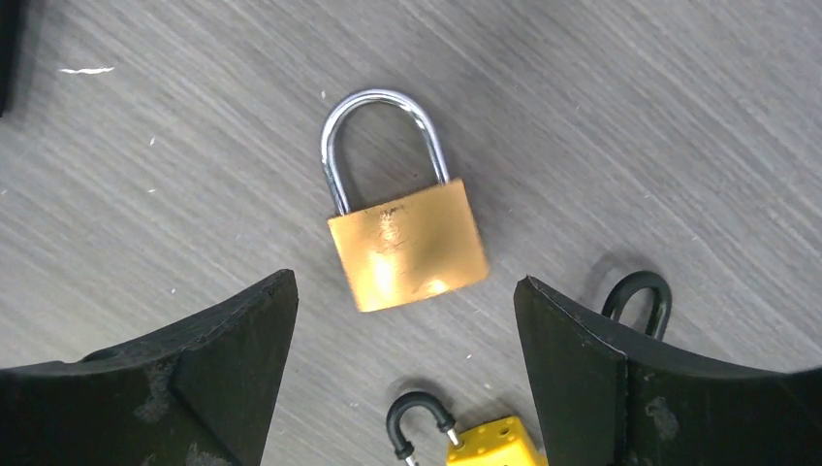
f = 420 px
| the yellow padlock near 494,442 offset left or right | right by 5 cm |
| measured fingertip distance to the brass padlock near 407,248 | 5 cm |
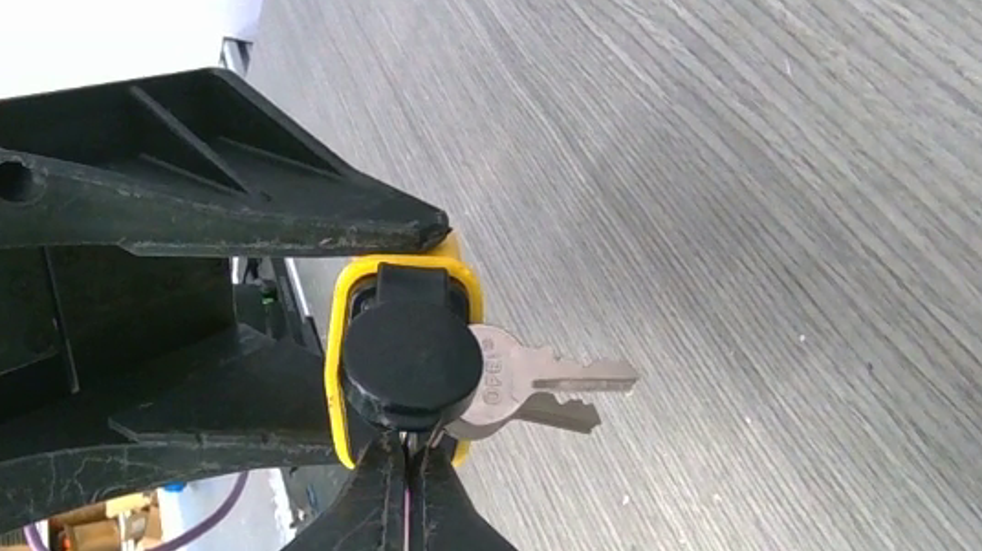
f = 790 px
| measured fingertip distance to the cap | 3 cm |
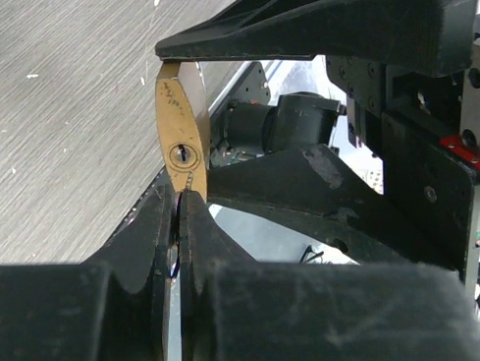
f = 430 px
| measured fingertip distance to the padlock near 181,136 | 4 cm |
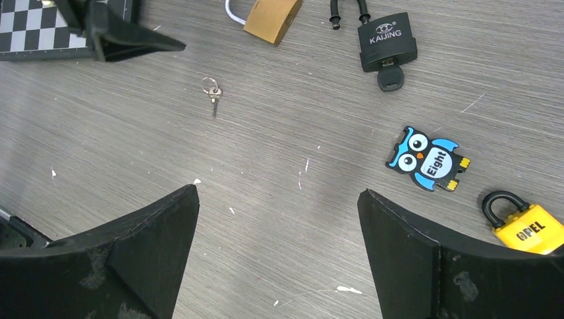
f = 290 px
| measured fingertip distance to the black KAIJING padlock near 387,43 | 23 cm |
